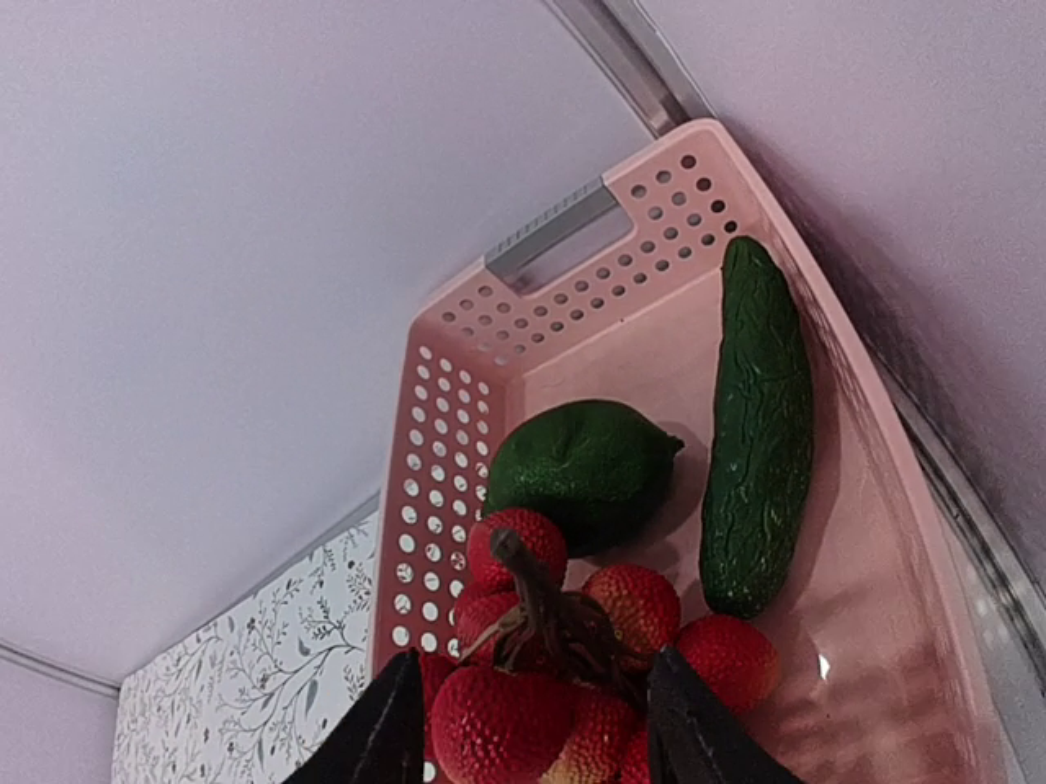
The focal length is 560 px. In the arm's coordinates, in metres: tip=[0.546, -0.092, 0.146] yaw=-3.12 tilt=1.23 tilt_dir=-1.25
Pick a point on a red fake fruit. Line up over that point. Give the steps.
Red fake fruit: at (728, 652)
Where the gripper would land: (761, 699)
Offset right in the picture ≈ 0.007 m (as if seen from straight overhead; perspective puts the point's pixel left of the landing spot)
Offset up in the picture ≈ 0.013 m
Picture right, in the arm's axes = (cos(yaw), sin(yaw)) = (cos(-3.12), sin(-3.12)) = (-1.000, -0.022)
Picture up, in the arm's axes = (-sin(yaw), cos(yaw)) = (0.022, -1.000)
Move = offset right * picture right + offset up * picture up = 0.007 * (-1.000, -0.022) + 0.013 * (0.022, -1.000) = (-0.007, -0.013) m
Goal = tip + move = (0.546, -0.092) + (-0.007, -0.013) = (0.539, -0.105) m
Distance to move = sqrt((-0.007)^2 + (-0.013)^2) = 0.015 m
Already lined up (within 0.02 m)? 0.015 < 0.02, so yes
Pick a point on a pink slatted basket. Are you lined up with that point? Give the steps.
Pink slatted basket: at (880, 701)
Where the gripper would land: (761, 699)
Offset right in the picture ≈ 0.044 m
Offset up in the picture ≈ -0.013 m
Picture right, in the arm's axes = (cos(yaw), sin(yaw)) = (cos(-3.12), sin(-3.12)) = (-1.000, -0.022)
Picture up, in the arm's axes = (-sin(yaw), cos(yaw)) = (0.022, -1.000)
Move = offset right * picture right + offset up * picture up = 0.044 * (-1.000, -0.022) + (-0.013) * (0.022, -1.000) = (-0.044, 0.012) m
Goal = tip + move = (0.546, -0.092) + (-0.044, 0.012) = (0.502, -0.080) m
Distance to move = sqrt((-0.044)^2 + 0.012^2) = 0.046 m
Lined up (within 0.02 m)? 0.046 >= 0.02, so no
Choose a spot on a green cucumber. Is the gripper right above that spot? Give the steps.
Green cucumber: at (760, 466)
Where the gripper would land: (761, 699)
Offset right in the picture ≈ 0.028 m
Offset up in the picture ≈ 0.077 m
Picture right, in the arm's axes = (cos(yaw), sin(yaw)) = (cos(-3.12), sin(-3.12)) = (-1.000, -0.022)
Picture up, in the arm's axes = (-sin(yaw), cos(yaw)) = (0.022, -1.000)
Move = offset right * picture right + offset up * picture up = 0.028 * (-1.000, -0.022) + 0.077 * (0.022, -1.000) = (-0.026, -0.078) m
Goal = tip + move = (0.546, -0.092) + (-0.026, -0.078) = (0.520, -0.170) m
Distance to move = sqrt((-0.026)^2 + (-0.078)^2) = 0.082 m
Lined up (within 0.02 m)? 0.082 >= 0.02, so no
